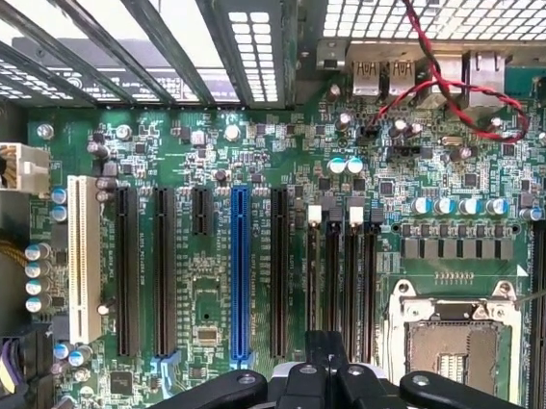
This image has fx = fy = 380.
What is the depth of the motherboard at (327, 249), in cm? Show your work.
Real size ≈ 27.2 cm
Endpoints: (28, 270), (534, 236)
Size in the image = √((534 − 28)² + (270 − 236)²) = 507 px
Depth = focal length × real size ÷ size in the image = 380 × 27.2 ÷ 507 = 20.4 cm
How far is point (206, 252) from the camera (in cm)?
20.7
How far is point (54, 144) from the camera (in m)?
0.202
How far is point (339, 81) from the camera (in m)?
0.200
